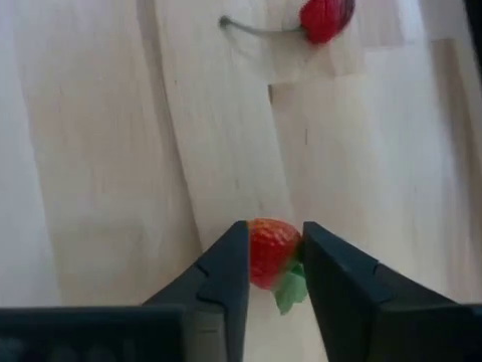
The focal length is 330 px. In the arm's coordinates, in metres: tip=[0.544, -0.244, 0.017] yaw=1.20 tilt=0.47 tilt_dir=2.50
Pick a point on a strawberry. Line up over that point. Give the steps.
Strawberry: pixel (272, 249)
Where the gripper would land: (284, 234)
Gap right in the image ~ -0.004 m
Gap up in the image ~ -0.005 m
Image right, in the arm's axes = (cos(yaw), sin(yaw)) = (cos(1.20), sin(1.20)) = (0.362, 0.932)
Image up, in the arm's axes = (-sin(yaw), cos(yaw)) = (-0.932, 0.362)
Move = gap right * image right + gap up * image up = -0.004 * (0.362, 0.932) + (-0.005) * (-0.932, 0.362) = (0.003, -0.006) m
Goal = tip + move = (0.544, -0.244) + (0.003, -0.006) = (0.547, -0.250) m
Length of the move = sqrt(0.003**2 + (-0.006)**2) = 0.007 m
Lined up before the move (within 0.02 m)? 0.007 < 0.02, so yes
